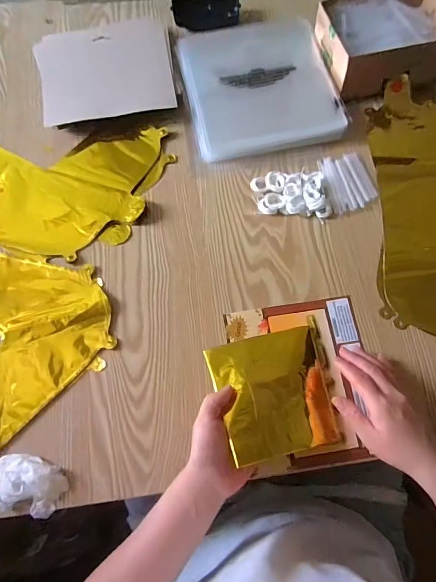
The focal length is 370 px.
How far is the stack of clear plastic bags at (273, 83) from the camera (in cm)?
55.9
